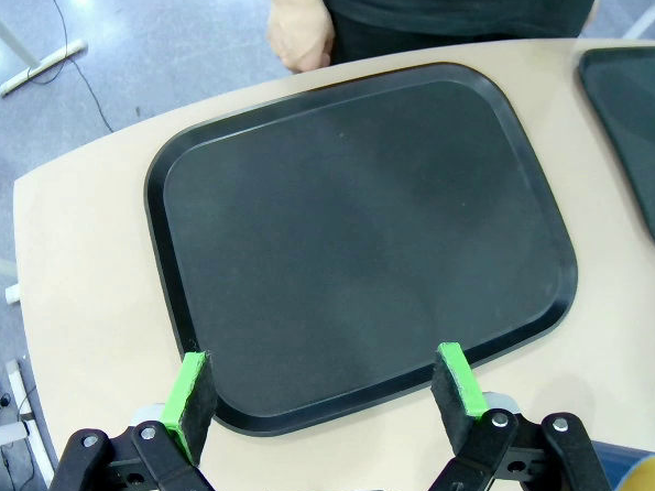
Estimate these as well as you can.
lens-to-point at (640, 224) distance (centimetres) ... 33.7
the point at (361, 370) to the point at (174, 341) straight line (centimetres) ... 15.1
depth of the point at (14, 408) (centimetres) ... 105.6
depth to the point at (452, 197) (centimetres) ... 32.8
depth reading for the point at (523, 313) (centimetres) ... 31.0
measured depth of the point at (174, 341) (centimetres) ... 30.1
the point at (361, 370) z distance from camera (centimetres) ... 29.8
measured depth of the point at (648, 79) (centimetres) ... 37.6
